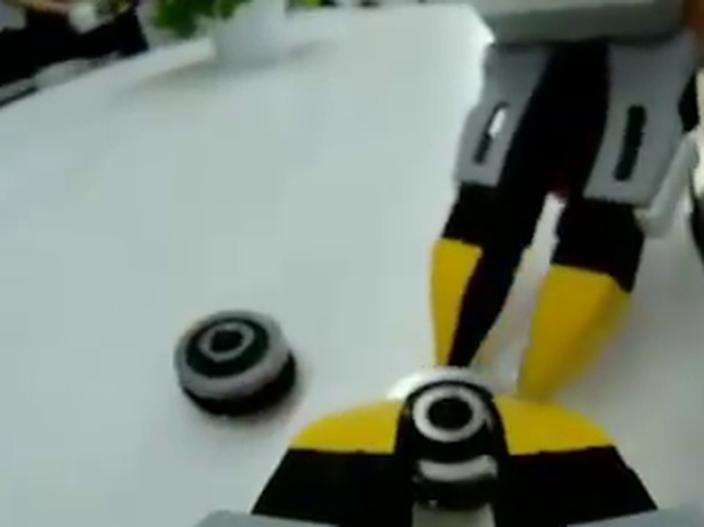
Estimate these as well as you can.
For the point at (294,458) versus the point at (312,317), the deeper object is the point at (312,317).
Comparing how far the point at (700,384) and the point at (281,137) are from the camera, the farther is the point at (281,137).
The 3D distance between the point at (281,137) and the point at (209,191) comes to 10.7 cm.
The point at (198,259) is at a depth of 24.7 cm.
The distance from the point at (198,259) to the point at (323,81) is 39.5 cm.
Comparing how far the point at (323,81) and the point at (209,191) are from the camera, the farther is the point at (323,81).
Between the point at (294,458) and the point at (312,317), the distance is 11.6 cm.
